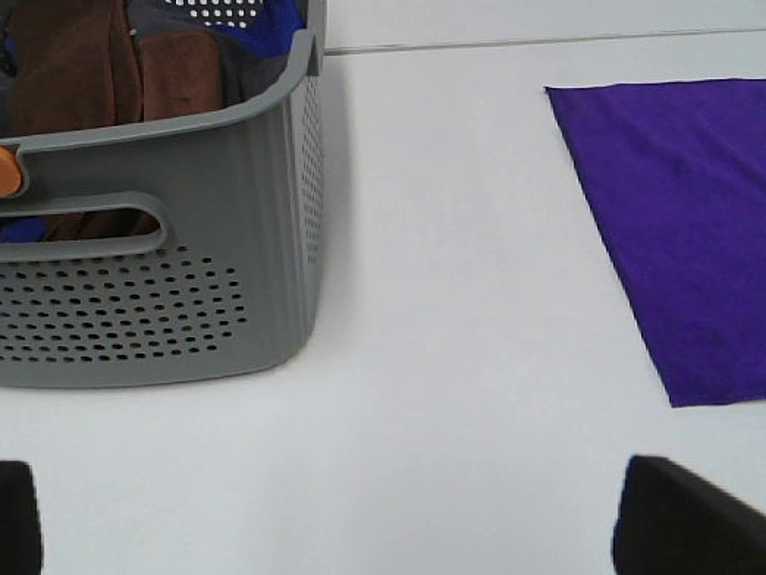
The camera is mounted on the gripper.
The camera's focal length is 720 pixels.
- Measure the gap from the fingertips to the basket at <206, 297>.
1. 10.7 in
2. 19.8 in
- 1
